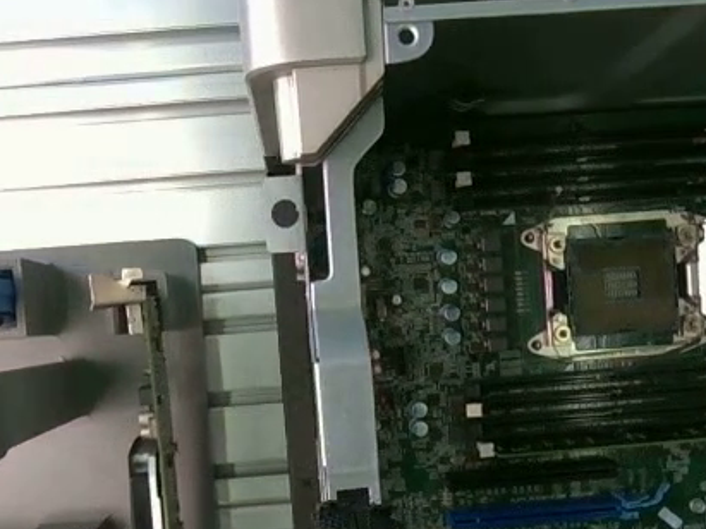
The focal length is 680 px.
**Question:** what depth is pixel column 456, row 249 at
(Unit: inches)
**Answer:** Approximately 14.0 in.

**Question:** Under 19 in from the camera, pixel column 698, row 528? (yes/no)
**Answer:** Yes.

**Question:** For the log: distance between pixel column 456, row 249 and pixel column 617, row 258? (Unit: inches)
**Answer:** Approximately 3.3 in.

